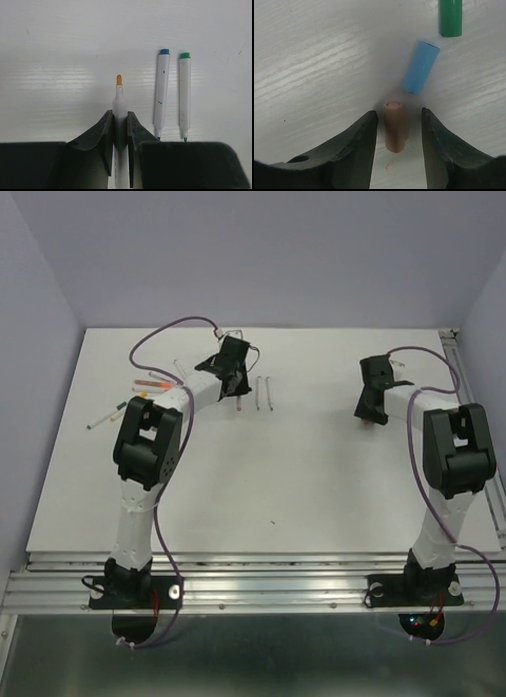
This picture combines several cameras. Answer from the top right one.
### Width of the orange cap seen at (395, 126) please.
0.014 m

